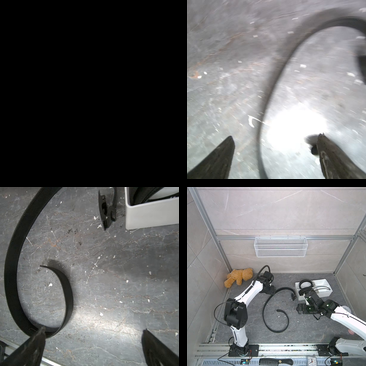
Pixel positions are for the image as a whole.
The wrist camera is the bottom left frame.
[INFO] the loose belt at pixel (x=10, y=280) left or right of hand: left
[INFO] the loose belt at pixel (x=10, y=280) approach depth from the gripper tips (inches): 8
